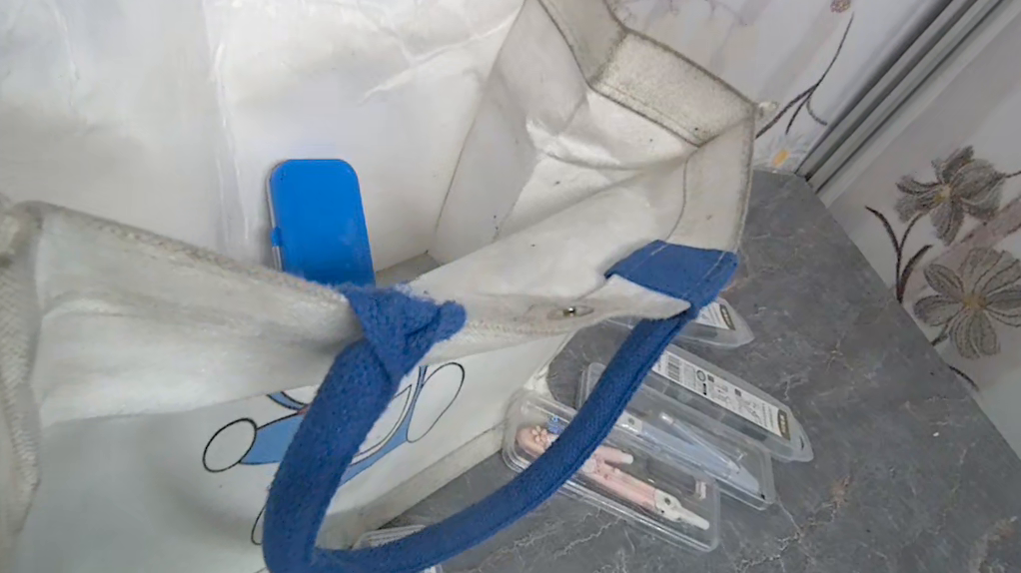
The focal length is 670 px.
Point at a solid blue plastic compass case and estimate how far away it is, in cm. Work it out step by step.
Pixel: (315, 221)
Endpoints: (274, 226), (365, 220)
Size in the image = √((365 - 274)² + (226 - 220)²) = 91 px
Real size ≈ 4.7 cm
Distance = focal length · real size / size in the image = 670 · 4.7 / 91 = 34.6 cm
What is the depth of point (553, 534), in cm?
36.6
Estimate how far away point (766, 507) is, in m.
0.42
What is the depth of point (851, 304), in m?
0.62
